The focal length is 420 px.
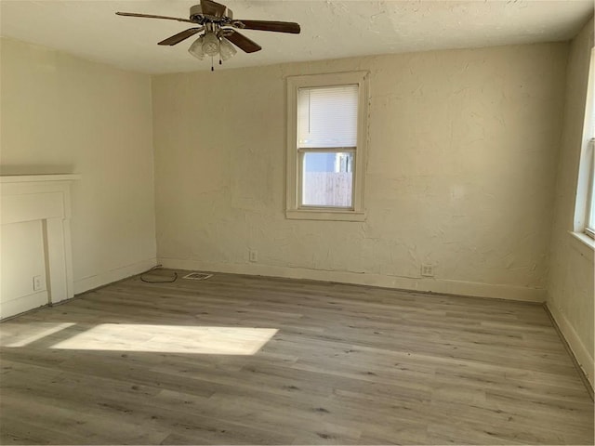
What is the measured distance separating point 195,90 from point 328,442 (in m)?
4.45

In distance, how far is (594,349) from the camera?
2.59m

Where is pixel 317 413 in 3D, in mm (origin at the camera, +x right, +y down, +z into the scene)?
(109, 1044, 2285)

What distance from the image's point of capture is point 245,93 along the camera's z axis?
16.5 feet

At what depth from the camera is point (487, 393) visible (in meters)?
2.50

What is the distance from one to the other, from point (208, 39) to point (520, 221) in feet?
11.1

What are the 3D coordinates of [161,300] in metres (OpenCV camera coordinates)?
(-1.39, 0.79, 4.27)

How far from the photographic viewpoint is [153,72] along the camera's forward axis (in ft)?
17.0

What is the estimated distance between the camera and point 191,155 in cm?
538

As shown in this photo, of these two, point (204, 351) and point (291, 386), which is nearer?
point (291, 386)

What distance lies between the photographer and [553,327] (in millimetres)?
3527

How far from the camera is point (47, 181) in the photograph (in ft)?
12.9

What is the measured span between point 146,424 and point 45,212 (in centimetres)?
263

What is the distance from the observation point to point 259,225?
5176mm

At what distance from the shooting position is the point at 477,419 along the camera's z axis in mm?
2240

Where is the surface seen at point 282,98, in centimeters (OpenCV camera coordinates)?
(-18, -145, 488)

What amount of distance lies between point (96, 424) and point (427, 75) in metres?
4.11

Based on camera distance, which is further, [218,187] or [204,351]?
[218,187]

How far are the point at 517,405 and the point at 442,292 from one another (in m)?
2.15

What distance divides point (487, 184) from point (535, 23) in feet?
4.92

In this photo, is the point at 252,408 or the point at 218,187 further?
the point at 218,187

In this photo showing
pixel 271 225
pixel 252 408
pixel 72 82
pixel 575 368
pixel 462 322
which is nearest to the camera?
pixel 252 408

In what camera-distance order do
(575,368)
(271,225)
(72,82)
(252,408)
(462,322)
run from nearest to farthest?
(252,408) < (575,368) < (462,322) < (72,82) < (271,225)
